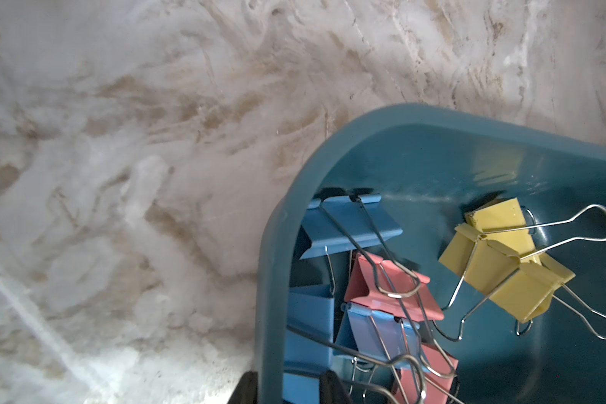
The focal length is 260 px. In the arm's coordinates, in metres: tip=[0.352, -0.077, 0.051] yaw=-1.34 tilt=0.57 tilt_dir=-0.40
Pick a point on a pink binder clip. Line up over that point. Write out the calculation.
Pink binder clip: pixel (362, 293)
Where the gripper would land: (277, 359)
Gap right in the picture ≈ 0.043 m
Gap up in the picture ≈ 0.024 m
Picture right, in the arm's axes = (cos(yaw), sin(yaw)) = (cos(-1.34), sin(-1.34)) = (0.229, -0.973)
Picture up, in the arm's axes = (-sin(yaw), cos(yaw)) = (0.973, 0.229)
Move = gap right × picture right + gap up × picture up = 0.043 × (0.229, -0.973) + 0.024 × (0.973, 0.229) = (0.033, -0.036) m
Target = tip + move = (0.352, -0.077) + (0.033, -0.036) = (0.385, -0.113) m
Distance to move = √(0.033² + (-0.036)²) = 0.049 m
Lined up before the move (within 0.02 m)? 0.049 ≥ 0.02, so no
